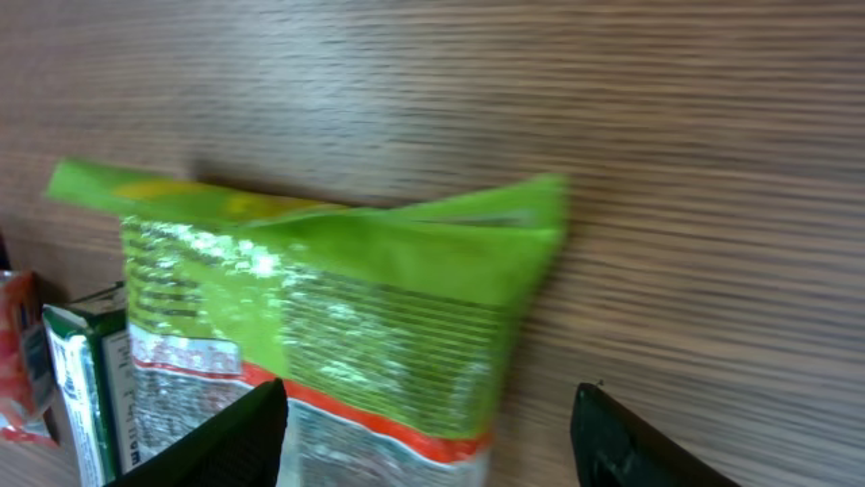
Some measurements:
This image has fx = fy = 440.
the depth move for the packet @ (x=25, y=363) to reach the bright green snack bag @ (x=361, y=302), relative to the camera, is closer
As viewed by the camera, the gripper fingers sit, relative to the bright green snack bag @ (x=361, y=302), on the right.
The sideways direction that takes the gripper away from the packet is right.
